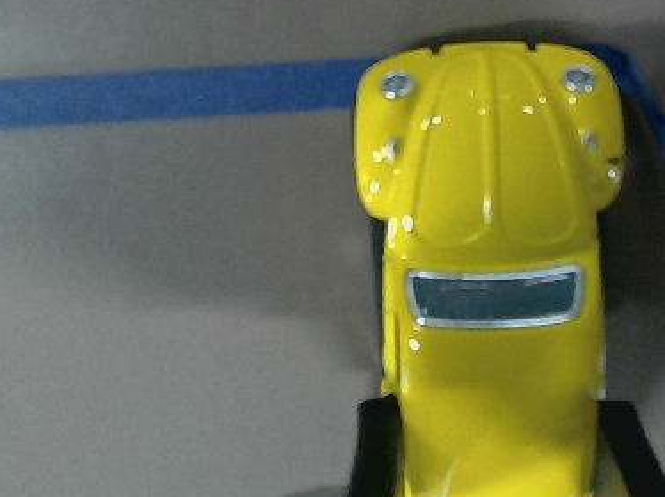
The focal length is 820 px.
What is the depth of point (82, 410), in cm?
18.4
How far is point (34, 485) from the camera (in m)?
0.191
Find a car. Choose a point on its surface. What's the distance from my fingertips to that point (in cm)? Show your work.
Where the fingertips would meet: pixel (505, 442), depth ≈ 16.0 cm
Car: pixel (491, 144), depth ≈ 14.0 cm
Ahead = object depth − fingertip depth = 14.0 − 16.0 = -2.0 cm
Right of the fingertips ≈ -0.4 cm
Down from the fingertips ≈ -5.8 cm
Straight-line distance = √(ahead² + right² + down²) = √((-2.0)² + (-0.4)² + (-5.8)²) = 6.1 cm
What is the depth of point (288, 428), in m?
0.187
